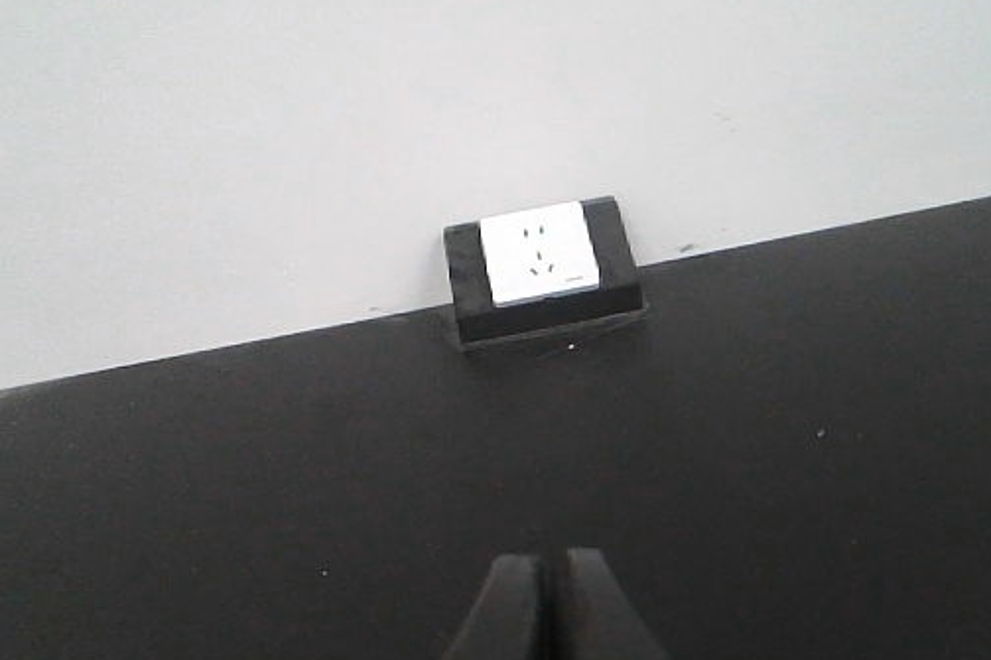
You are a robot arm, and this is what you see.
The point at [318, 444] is 0.0 in above the tabletop.
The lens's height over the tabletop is 12.6 in.
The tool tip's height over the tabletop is 9.3 in.
